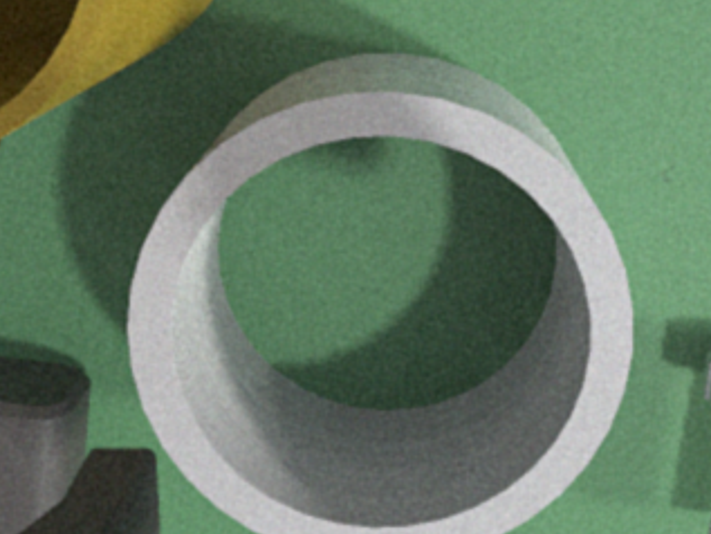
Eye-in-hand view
### Camera-to-point (84,19) range, in metres? Round it. Just the number.
0.13

### For point (236,472) and point (528,279), which is farther from the camera?
point (528,279)

### Looking at this photo, what's the depth of point (142,169), in metres? Round it. Just the number.
0.24

### At what distance from the camera does point (276,70) appear, in metres? Round it. Just the number.
0.23

### So how far away from us is point (478,337) in this picture, in metres? Round it. Just the number.
0.25

### Can you estimate how far point (528,279) is from point (84,19), in metres? Round it. Just the number.
0.13

### What's the distance to point (200,41) from the camera position, in metres? Round it. Just the number.
0.23

